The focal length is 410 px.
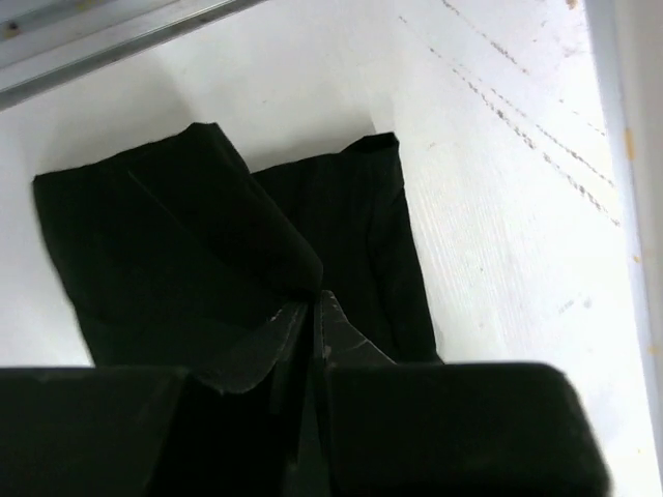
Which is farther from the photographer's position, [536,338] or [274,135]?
[536,338]

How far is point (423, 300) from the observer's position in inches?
11.45

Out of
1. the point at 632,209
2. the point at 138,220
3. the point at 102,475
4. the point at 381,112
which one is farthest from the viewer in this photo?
the point at 632,209

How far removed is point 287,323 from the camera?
0.105 m

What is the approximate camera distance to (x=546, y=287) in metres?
0.329

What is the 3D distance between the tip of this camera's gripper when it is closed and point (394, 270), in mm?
139

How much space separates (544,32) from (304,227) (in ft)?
0.692

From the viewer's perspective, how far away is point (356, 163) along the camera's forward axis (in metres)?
0.251

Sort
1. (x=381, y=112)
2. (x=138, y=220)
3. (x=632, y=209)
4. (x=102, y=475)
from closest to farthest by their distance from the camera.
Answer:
(x=102, y=475)
(x=138, y=220)
(x=381, y=112)
(x=632, y=209)

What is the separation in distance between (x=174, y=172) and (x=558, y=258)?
29.1cm

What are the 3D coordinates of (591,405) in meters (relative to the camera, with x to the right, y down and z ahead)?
(0.244, 0.143, 0.381)

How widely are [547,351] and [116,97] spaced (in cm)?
36.9

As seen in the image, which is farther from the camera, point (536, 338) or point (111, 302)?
point (536, 338)

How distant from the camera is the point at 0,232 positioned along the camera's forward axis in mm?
216

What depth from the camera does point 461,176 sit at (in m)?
0.282

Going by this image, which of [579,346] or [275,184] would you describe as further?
[579,346]

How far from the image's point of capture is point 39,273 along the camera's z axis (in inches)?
8.91

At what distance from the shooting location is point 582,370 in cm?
36.6

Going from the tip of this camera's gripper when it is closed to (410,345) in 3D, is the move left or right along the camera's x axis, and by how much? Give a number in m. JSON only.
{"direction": "right", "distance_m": 0.062}

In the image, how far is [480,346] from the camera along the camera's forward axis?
0.325 metres

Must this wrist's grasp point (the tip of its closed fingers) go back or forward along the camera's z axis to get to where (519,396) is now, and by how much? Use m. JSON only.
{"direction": "back", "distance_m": 0.117}

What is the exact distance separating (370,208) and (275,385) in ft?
0.692

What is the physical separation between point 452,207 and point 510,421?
0.268 m

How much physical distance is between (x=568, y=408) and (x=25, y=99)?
10.43 inches

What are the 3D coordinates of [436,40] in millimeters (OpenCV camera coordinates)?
(65, -135, 254)

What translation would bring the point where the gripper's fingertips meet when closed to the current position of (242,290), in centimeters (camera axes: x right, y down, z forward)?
(-4.6, 0.4, 8.3)

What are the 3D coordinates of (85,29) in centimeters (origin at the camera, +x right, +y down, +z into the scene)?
(-14.1, -12.7, 22.7)
